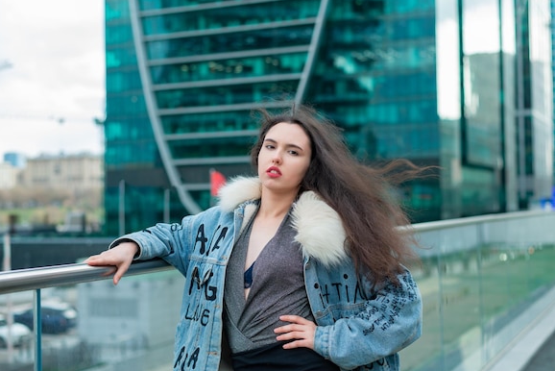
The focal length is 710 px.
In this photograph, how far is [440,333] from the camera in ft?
15.8

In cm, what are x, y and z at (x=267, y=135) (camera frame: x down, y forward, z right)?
(-17, 232, -3)

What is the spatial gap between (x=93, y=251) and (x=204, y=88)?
19.1 metres

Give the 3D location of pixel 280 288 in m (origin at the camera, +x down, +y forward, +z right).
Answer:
(0.32, 2.19, 0.01)

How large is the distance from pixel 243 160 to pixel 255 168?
60.0 m

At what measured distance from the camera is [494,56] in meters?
55.4

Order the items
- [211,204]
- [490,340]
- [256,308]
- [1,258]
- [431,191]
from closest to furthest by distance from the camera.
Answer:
[256,308]
[490,340]
[431,191]
[211,204]
[1,258]

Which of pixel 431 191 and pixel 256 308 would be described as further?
pixel 431 191

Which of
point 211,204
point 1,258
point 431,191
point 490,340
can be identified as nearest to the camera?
point 490,340

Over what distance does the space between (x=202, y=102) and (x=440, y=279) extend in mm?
60658

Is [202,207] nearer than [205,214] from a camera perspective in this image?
No

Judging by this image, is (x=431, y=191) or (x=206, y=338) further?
(x=431, y=191)

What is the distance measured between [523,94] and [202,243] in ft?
258

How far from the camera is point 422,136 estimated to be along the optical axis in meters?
51.8

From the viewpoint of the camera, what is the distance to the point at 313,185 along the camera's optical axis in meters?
2.38

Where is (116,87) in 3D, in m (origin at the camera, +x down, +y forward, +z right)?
(-8.98, 65.26, -14.82)

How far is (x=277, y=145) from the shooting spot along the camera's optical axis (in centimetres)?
231

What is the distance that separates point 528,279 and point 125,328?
28.7 ft

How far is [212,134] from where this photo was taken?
63.5 metres

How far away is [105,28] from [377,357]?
69.0 meters

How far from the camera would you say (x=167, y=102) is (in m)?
65.1

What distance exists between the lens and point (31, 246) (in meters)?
73.5

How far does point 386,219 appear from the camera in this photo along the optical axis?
2.28 meters
